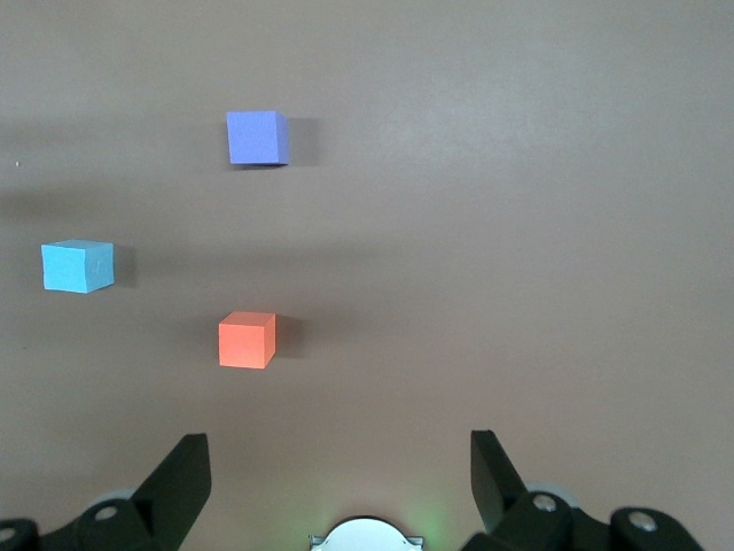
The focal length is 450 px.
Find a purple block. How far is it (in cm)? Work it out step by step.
Position in the image: (257, 138)
Opposite edges: (258, 110), (258, 165)
Span in pixels = 165 − 110 = 55 px
True span ≈ 6.3 cm
Depth = focal length × true span ÷ span in pixels = 450 × 6.3 ÷ 55 = 51.5 cm
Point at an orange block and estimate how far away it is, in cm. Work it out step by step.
Position in the image: (247, 340)
Opposite edges: (218, 340), (275, 340)
Span in pixels = 275 − 218 = 57 px
True span ≈ 7.6 cm
Depth = focal length × true span ÷ span in pixels = 450 × 7.6 ÷ 57 = 60.0 cm
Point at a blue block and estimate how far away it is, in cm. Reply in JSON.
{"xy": [78, 266], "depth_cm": 57.8}
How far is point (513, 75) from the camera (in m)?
0.559
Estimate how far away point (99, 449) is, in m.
0.715
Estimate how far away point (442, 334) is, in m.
0.641
